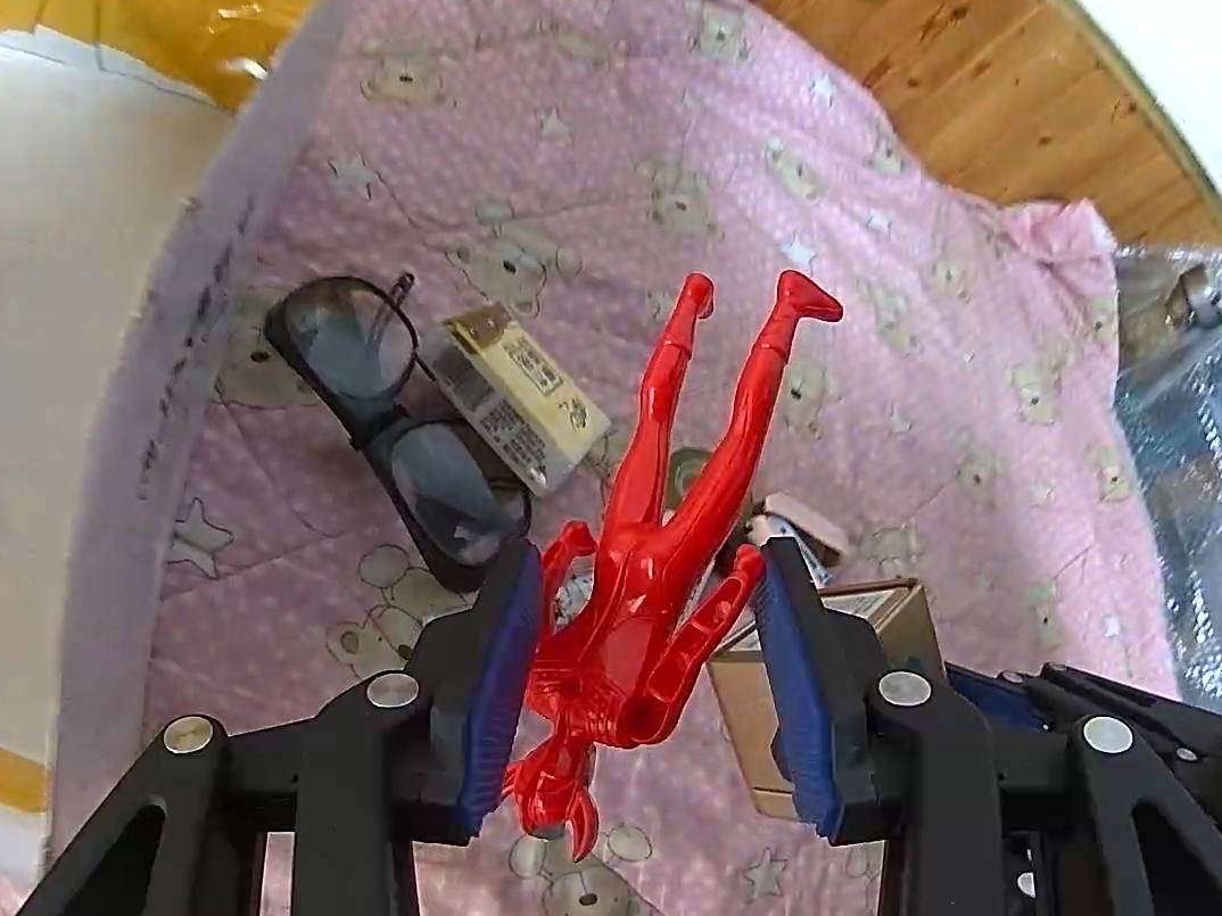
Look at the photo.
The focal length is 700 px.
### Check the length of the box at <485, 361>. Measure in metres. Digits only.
0.073

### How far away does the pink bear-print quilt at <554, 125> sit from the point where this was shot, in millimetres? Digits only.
388

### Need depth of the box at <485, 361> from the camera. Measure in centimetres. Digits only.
25.8

